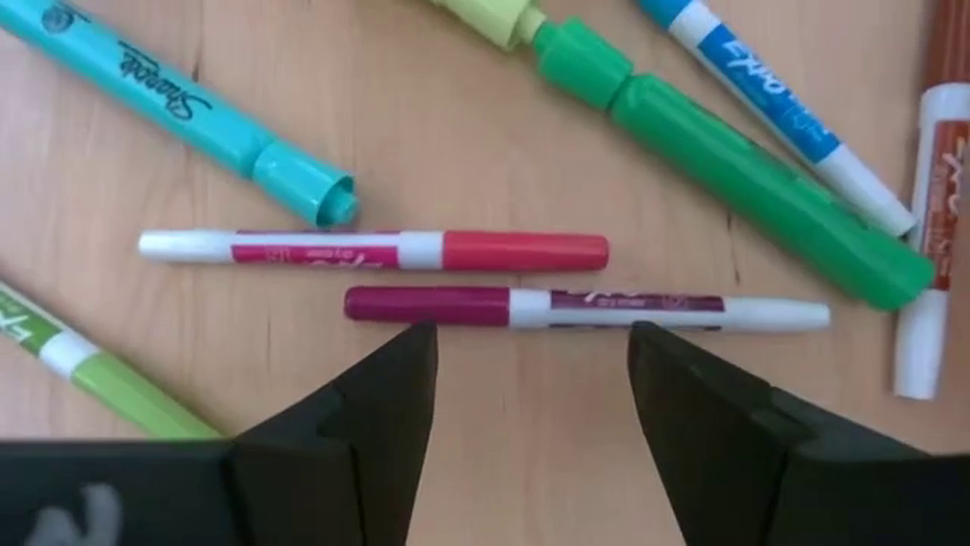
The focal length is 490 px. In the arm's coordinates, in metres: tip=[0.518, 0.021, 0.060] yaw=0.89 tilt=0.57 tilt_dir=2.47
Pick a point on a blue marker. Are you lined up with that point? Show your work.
Blue marker: pixel (773, 105)
Where the gripper would land: (519, 363)
Offset right in the picture ≈ 0.076 m
Offset up in the picture ≈ 0.074 m
Picture right, in the arm's axes = (cos(yaw), sin(yaw)) = (cos(0.89), sin(0.89)) = (0.629, 0.777)
Picture up, in the arm's axes = (-sin(yaw), cos(yaw)) = (-0.777, 0.629)
Move = offset right · picture right + offset up · picture up = 0.076 · (0.629, 0.777) + 0.074 · (-0.777, 0.629) = (-0.010, 0.106) m
Target = tip + move = (0.518, 0.021) + (-0.010, 0.106) = (0.508, 0.127) m
Length of the move = √((-0.010)² + 0.106²) = 0.106 m
Lined up (within 0.02 m)? 0.106 ≥ 0.02, so no
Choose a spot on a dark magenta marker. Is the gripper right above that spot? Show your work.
Dark magenta marker: pixel (584, 310)
Where the gripper would land: (519, 363)
Offset right in the picture ≈ 0.018 m
Offset up in the picture ≈ 0.014 m
Picture right, in the arm's axes = (cos(yaw), sin(yaw)) = (cos(0.89), sin(0.89)) = (0.629, 0.777)
Picture up, in the arm's axes = (-sin(yaw), cos(yaw)) = (-0.777, 0.629)
Move = offset right · picture right + offset up · picture up = 0.018 · (0.629, 0.777) + 0.014 · (-0.777, 0.629) = (0.000, 0.023) m
Target = tip + move = (0.518, 0.021) + (0.000, 0.023) = (0.518, 0.044) m
Length of the move = √(0.000² + 0.023²) = 0.023 m
Lined up (within 0.02 m)? 0.023 ≥ 0.02, so no
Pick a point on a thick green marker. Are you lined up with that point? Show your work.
Thick green marker: pixel (729, 167)
Where the gripper would land: (519, 363)
Offset right in the picture ≈ 0.061 m
Offset up in the picture ≈ 0.055 m
Picture right, in the arm's axes = (cos(yaw), sin(yaw)) = (cos(0.89), sin(0.89)) = (0.629, 0.777)
Picture up, in the arm's axes = (-sin(yaw), cos(yaw)) = (-0.777, 0.629)
Move = offset right · picture right + offset up · picture up = 0.061 · (0.629, 0.777) + 0.055 · (-0.777, 0.629) = (-0.004, 0.082) m
Target = tip + move = (0.518, 0.021) + (-0.004, 0.082) = (0.514, 0.103) m
Length of the move = √((-0.004)² + 0.082²) = 0.082 m
Lined up (within 0.02 m)? 0.082 ≥ 0.02, so no
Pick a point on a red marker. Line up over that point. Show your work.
Red marker: pixel (372, 247)
Where the gripper would land: (519, 363)
Offset right in the picture ≈ -0.044 m
Offset up in the picture ≈ 0.032 m
Picture right, in the arm's axes = (cos(yaw), sin(yaw)) = (cos(0.89), sin(0.89)) = (0.629, 0.777)
Picture up, in the arm's axes = (-sin(yaw), cos(yaw)) = (-0.777, 0.629)
Move = offset right · picture right + offset up · picture up = -0.044 · (0.629, 0.777) + 0.032 · (-0.777, 0.629) = (-0.053, -0.014) m
Target = tip + move = (0.518, 0.021) + (-0.053, -0.014) = (0.465, 0.007) m
Length of the move = √((-0.053)² + (-0.014)²) = 0.055 m
Lined up before moving (within 0.02 m)? 0.055 ≥ 0.02, so no
